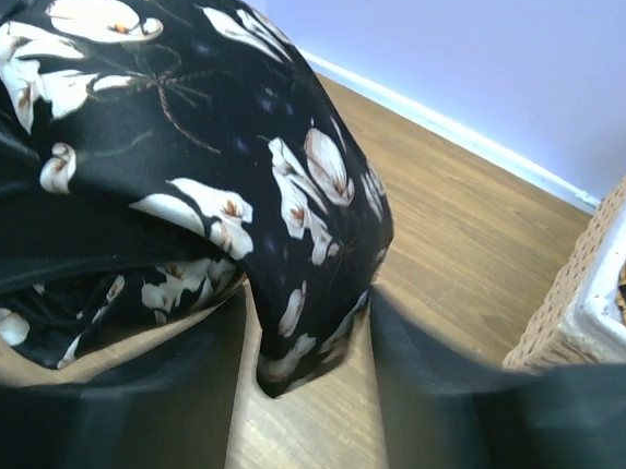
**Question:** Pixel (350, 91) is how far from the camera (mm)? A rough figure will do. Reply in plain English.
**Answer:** The depth is 720 mm.

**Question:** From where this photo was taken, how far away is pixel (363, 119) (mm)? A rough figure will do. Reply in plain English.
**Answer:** Maybe 677 mm.

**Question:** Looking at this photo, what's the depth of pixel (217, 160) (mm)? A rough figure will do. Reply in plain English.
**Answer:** 82 mm, roughly.

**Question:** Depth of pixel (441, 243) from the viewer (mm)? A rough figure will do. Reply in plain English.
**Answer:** I'd estimate 536 mm.

